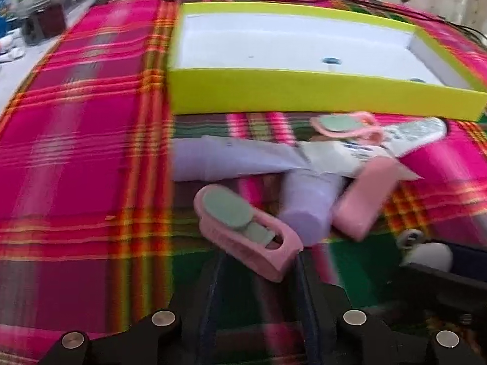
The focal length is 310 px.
narrower than 32 millimetres, the pink case at pixel (357, 210)?
[A] No
[B] Yes
B
